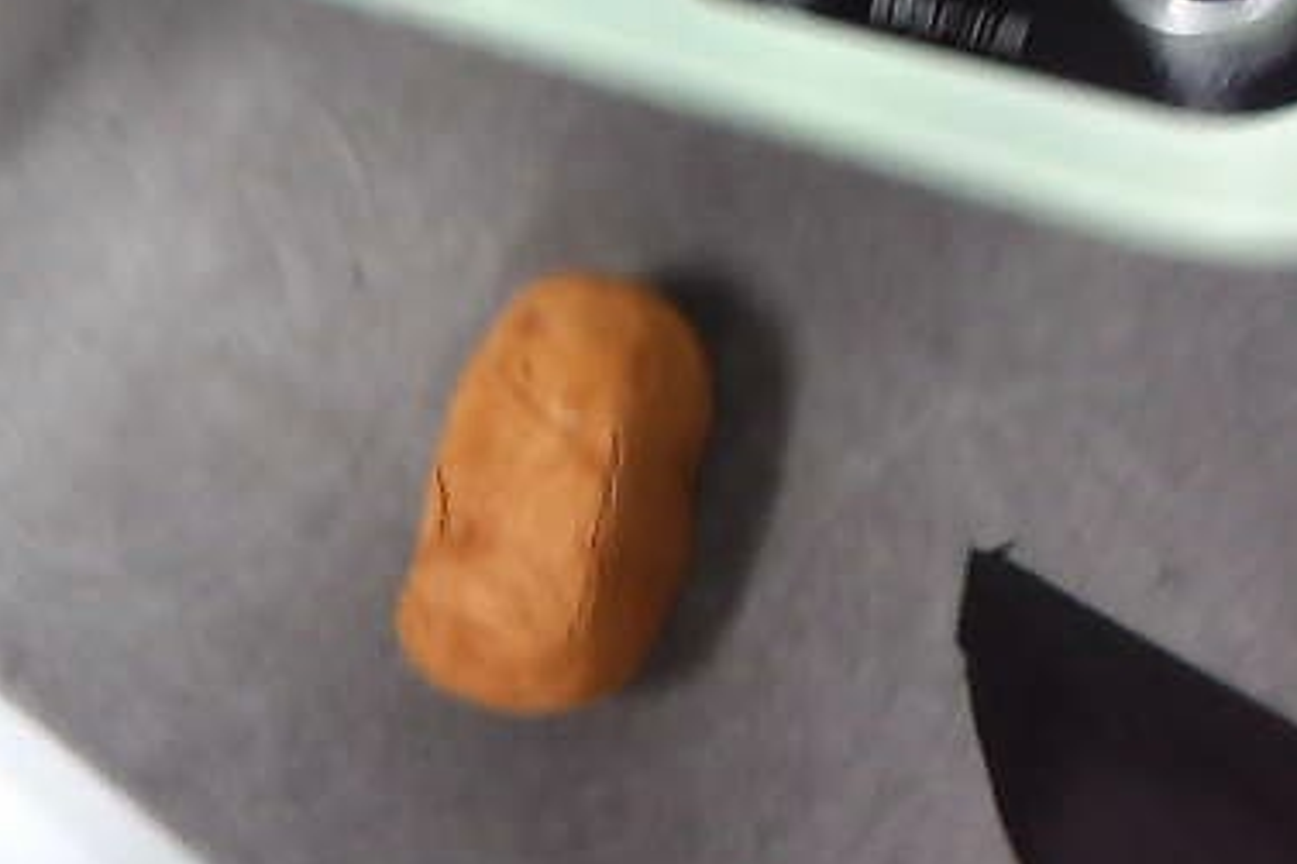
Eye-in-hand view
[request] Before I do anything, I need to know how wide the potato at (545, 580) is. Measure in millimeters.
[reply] 56
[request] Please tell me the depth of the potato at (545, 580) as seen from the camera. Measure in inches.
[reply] 11.8
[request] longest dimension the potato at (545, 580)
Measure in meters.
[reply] 0.090
